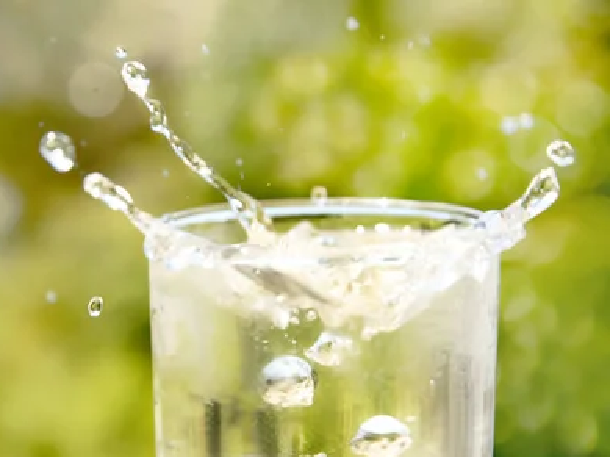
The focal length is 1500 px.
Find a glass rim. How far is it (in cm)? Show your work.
Location: (330, 210)
Edges: (161, 216), (477, 210)
Size in pixels = √((477 − 161)² + (216 − 210)²) = 316 px
Actual size ≈ 6.5 cm
Distance = focal length × actual size / size in pixels = 1500 × 6.5 / 316 = 30.9 cm
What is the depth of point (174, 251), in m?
0.281
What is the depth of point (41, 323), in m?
0.430
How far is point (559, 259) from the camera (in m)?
0.403
